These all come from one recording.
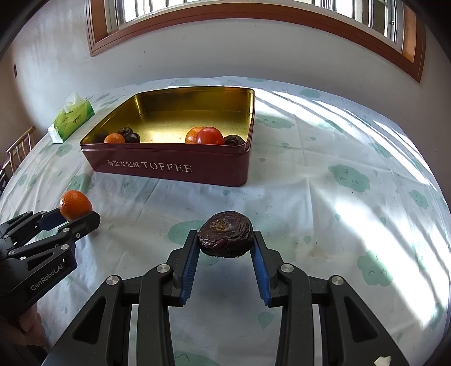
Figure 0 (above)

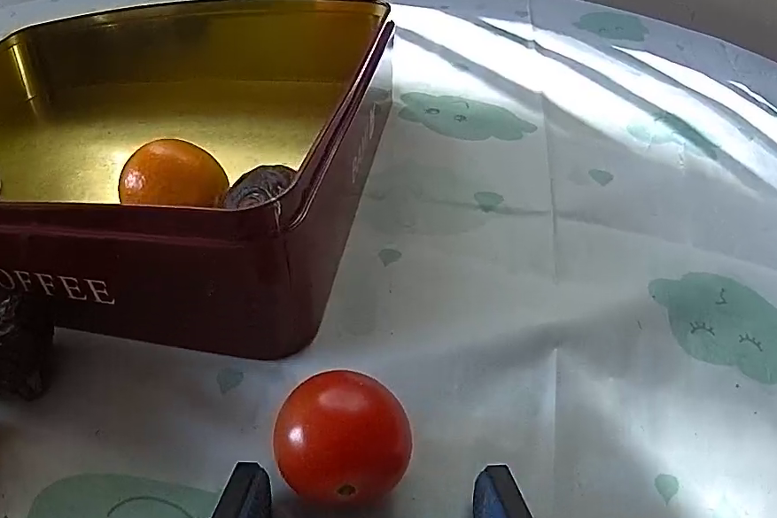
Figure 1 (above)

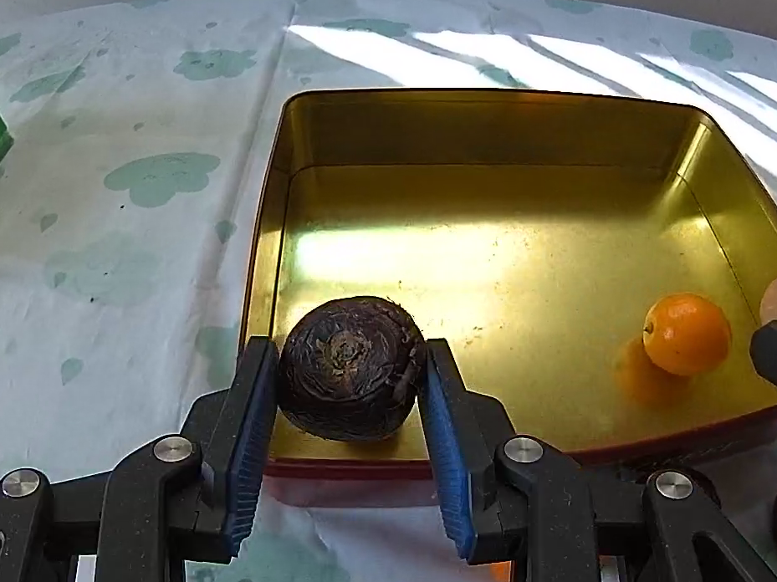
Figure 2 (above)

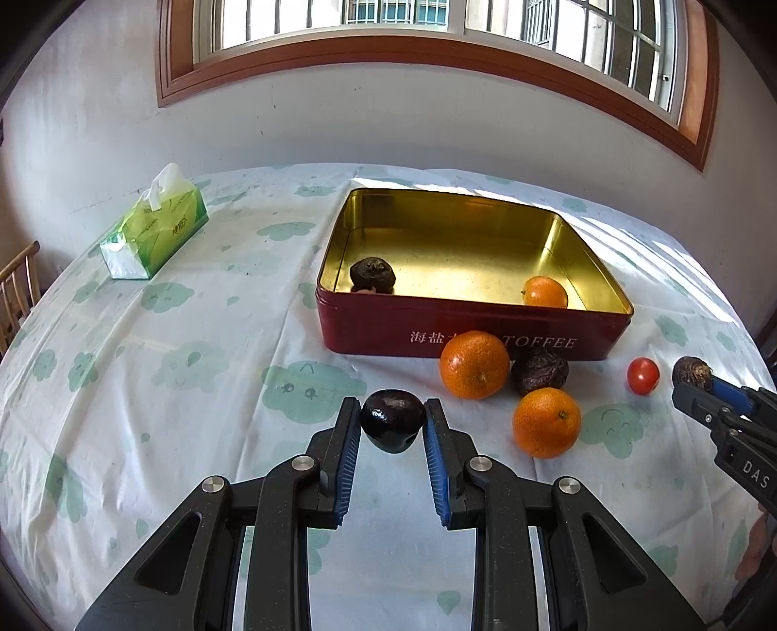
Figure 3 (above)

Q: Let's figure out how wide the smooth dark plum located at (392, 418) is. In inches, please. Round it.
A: 1
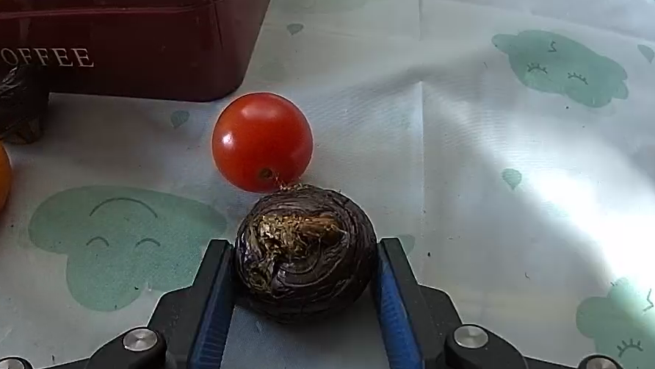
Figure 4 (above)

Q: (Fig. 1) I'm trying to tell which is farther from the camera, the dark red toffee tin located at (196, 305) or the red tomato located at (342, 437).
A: dark red toffee tin
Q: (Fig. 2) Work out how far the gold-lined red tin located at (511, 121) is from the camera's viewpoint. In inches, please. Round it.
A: 10
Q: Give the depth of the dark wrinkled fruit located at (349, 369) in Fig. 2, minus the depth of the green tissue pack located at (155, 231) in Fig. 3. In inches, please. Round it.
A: -5
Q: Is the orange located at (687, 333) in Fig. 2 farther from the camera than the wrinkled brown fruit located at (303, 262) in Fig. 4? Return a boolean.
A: True
